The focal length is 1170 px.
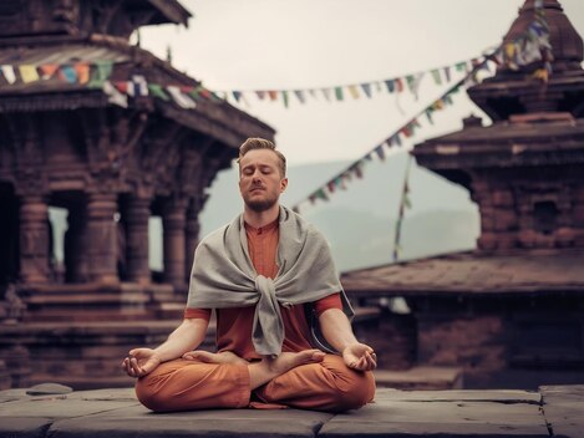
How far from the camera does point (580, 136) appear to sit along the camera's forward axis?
19643 millimetres

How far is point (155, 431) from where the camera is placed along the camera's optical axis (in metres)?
5.76

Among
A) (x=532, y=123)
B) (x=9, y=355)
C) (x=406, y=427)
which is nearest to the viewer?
(x=406, y=427)

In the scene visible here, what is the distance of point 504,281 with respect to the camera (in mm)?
18303

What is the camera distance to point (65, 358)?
1760cm

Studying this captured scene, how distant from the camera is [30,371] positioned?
57.0ft

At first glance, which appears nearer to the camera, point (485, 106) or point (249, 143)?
point (249, 143)

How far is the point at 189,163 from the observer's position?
23.1 m

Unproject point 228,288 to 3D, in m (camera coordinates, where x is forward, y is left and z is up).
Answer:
(6.63, 0.36, -0.39)

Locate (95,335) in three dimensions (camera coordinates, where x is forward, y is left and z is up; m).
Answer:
(17.42, 2.93, -1.74)

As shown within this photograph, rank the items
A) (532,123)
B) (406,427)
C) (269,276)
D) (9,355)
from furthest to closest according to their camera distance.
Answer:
(532,123), (9,355), (269,276), (406,427)

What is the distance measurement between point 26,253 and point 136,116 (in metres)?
2.95

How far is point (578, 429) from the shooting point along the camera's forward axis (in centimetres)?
564

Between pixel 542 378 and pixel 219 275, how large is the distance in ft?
40.9

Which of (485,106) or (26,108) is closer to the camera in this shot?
(26,108)

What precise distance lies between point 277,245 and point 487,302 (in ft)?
40.6

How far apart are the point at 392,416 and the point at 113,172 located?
45.8 feet

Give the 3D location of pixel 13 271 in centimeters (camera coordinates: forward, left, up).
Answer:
(2309, 552, -105)

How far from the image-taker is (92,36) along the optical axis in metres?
20.8

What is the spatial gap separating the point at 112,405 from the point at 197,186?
17.3 m

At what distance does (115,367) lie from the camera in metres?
17.3

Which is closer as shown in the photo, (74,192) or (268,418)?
(268,418)

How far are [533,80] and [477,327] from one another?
5174 mm
